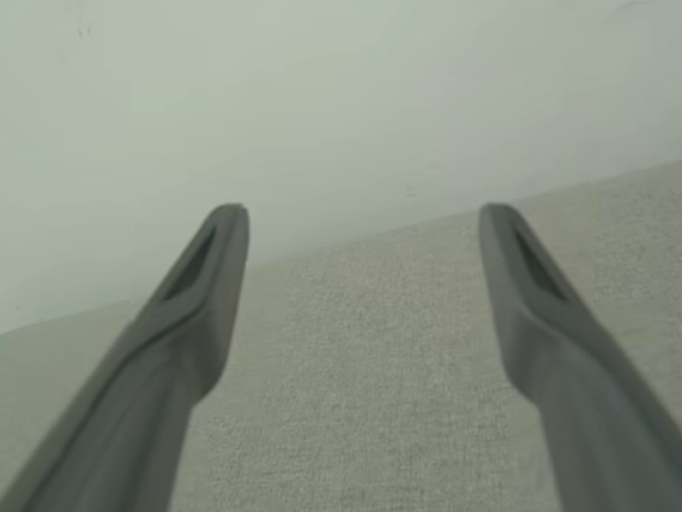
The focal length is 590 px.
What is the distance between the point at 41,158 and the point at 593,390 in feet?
2.68

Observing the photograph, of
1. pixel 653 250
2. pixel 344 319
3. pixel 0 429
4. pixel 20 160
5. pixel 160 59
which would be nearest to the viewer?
pixel 653 250

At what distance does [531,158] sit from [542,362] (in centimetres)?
59.0

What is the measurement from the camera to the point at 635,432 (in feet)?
0.22

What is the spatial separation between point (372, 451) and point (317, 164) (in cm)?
43.6

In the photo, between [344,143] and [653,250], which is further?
[344,143]

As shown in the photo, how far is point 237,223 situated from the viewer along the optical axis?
0.10 metres

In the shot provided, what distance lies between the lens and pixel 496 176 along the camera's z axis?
649mm

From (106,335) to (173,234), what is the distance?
0.26m

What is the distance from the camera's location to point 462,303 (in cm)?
36.6

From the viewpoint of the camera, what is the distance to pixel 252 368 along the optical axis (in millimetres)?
398

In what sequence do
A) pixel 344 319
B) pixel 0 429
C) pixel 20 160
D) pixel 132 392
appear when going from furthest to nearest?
1. pixel 20 160
2. pixel 0 429
3. pixel 344 319
4. pixel 132 392

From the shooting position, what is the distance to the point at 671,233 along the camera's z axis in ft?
1.13

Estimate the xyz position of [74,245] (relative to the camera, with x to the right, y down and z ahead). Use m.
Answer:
(-0.372, -0.017, 0.829)

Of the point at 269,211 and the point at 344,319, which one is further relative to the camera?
the point at 269,211

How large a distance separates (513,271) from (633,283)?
270 mm

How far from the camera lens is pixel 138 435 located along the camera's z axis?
0.234 ft

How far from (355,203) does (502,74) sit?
22.8cm

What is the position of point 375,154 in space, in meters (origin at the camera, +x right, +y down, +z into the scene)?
(0.040, -0.118, 0.662)

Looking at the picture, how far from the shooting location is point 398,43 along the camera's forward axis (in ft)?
1.93

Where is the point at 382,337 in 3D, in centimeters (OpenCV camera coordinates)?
(2.6, 4.9, 36.9)

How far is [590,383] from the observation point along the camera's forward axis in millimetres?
74

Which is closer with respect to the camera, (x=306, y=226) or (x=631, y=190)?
(x=631, y=190)
